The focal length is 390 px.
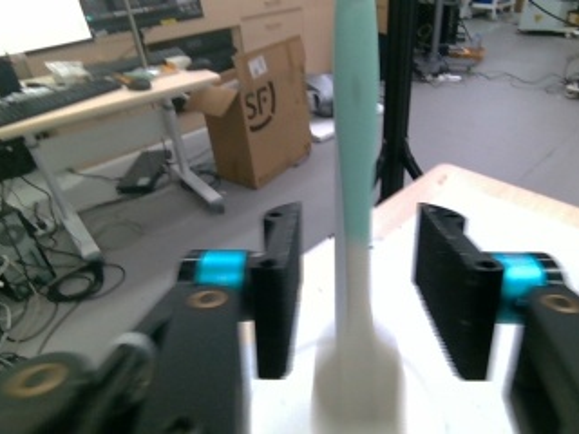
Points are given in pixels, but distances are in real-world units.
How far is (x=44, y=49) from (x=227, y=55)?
1384mm

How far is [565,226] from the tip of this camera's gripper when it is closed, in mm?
716

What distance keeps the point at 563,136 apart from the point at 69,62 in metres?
2.76

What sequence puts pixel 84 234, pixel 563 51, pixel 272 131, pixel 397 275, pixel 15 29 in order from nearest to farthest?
1. pixel 397 275
2. pixel 15 29
3. pixel 84 234
4. pixel 272 131
5. pixel 563 51

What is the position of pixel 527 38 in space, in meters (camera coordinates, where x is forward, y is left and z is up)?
(4.605, -2.949, 2.213)

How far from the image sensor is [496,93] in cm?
311.0

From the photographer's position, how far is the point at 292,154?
2.29 meters

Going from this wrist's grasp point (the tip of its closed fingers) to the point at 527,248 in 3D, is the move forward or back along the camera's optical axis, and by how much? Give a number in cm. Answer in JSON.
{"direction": "forward", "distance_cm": 50.8}

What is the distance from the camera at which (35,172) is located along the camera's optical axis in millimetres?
2436

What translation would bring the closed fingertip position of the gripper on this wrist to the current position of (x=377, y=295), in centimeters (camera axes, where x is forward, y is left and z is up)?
(45.6, -11.0, -10.8)

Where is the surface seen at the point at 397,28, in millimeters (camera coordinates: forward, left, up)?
(1379, -388, 680)

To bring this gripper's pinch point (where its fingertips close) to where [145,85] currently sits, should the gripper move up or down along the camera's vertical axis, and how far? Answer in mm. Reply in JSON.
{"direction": "up", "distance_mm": 492}

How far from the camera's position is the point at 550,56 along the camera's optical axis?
3.89 metres

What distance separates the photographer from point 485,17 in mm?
5613

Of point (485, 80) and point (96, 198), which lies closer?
point (96, 198)

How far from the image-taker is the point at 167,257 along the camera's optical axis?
169.6 cm

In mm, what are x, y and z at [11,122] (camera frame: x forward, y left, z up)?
(1305, 869, 299)

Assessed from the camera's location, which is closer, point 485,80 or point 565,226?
point 565,226

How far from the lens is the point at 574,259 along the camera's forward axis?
588mm

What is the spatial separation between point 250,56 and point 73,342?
1.33 meters

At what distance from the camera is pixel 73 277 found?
1.63 meters

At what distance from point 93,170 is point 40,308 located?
1.12m

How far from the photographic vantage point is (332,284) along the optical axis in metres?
0.60

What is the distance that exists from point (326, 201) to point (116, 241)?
0.98 metres

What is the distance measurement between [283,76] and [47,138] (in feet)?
3.59

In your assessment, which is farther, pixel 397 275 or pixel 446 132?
pixel 446 132

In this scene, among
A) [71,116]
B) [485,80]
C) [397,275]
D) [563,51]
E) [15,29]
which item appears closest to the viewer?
[397,275]
